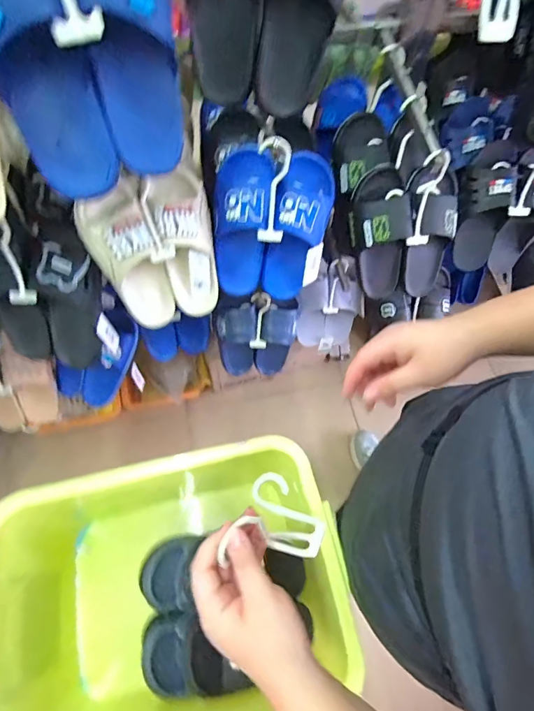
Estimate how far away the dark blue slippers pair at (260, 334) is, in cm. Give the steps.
Endpoints: (213, 326), (296, 326)
Actual size ≈ 21.6 cm
Apparent size = 296 − 213 = 83 px
Focal length ≈ 390 px
Distance = focal length × actual size ÷ apparent size = 390 × 21.6 ÷ 83 = 101.5 cm
